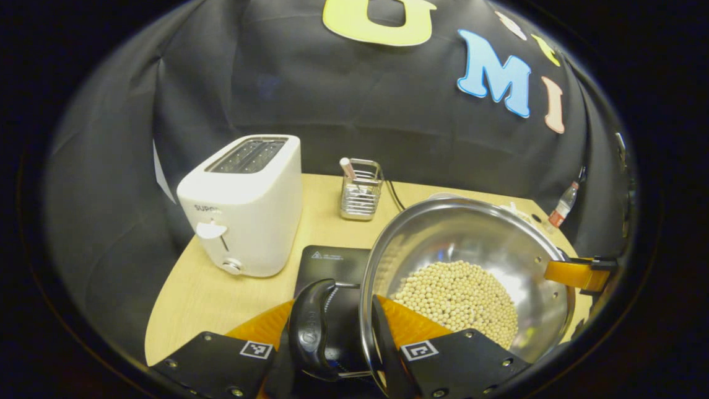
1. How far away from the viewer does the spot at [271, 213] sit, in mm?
The camera is 212 mm from the spot at [271, 213].
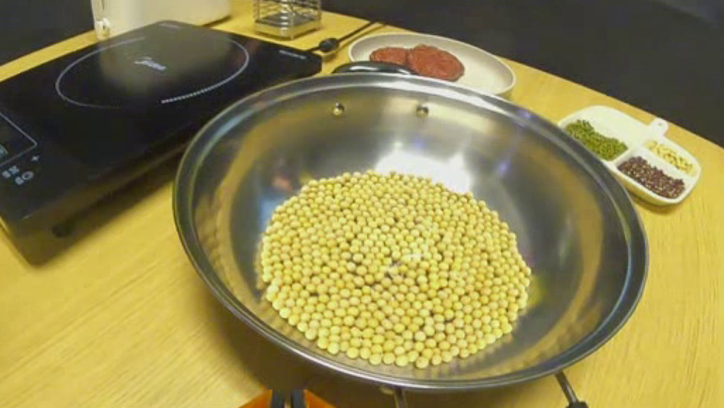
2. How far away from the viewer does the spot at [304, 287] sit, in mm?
The camera is 257 mm from the spot at [304, 287].
